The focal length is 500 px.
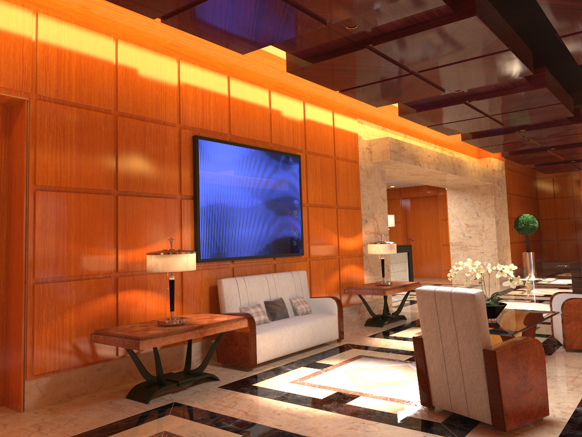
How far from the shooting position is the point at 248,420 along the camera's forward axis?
150 inches

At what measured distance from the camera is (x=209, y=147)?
5924 mm

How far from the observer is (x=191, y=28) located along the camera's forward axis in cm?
456

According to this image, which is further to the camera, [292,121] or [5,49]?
[292,121]

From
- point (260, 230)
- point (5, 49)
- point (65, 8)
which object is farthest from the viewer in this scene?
point (260, 230)

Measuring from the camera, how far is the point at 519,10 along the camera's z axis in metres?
6.40

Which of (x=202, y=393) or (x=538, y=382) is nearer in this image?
(x=538, y=382)

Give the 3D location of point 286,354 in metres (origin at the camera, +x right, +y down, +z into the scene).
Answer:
(-0.05, 1.77, 5.69)

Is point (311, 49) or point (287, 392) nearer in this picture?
point (287, 392)

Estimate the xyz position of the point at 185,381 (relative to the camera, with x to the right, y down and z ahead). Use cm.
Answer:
(-97, 167, 459)

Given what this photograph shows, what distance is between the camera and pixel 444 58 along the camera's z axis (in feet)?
18.1

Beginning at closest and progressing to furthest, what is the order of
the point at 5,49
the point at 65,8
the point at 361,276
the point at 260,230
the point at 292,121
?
the point at 5,49 < the point at 65,8 < the point at 260,230 < the point at 292,121 < the point at 361,276

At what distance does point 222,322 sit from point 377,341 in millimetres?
2607

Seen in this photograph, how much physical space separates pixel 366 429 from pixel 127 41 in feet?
14.0

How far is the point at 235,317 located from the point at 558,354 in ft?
11.7

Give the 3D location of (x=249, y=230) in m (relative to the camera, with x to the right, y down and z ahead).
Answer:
(-0.53, 0.40, 6.35)

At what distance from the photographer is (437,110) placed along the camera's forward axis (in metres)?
7.81

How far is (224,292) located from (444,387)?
272cm

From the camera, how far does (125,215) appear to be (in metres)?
5.02

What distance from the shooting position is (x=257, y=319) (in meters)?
5.69

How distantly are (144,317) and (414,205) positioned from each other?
521 inches

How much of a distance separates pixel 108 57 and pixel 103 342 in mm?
2729

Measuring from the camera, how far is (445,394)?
3.71 m
